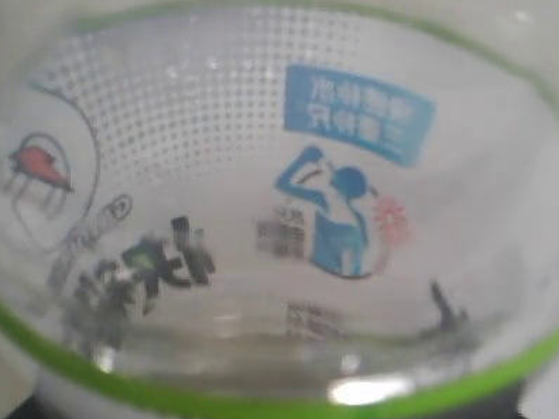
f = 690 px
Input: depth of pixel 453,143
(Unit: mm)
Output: Maybe 309 mm.
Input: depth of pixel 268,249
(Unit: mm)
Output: Maybe 258 mm.
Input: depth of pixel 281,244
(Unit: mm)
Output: Maybe 261 mm.
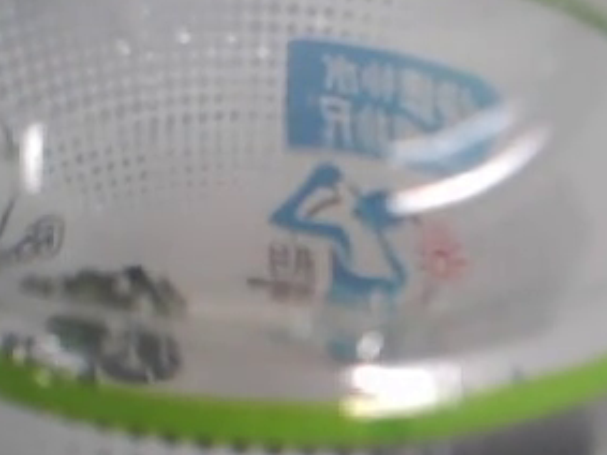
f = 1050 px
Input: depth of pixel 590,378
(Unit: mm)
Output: Maybe 256 mm.
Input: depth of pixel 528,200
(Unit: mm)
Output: Maybe 302 mm.
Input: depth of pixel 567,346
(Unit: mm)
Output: Maybe 263 mm.
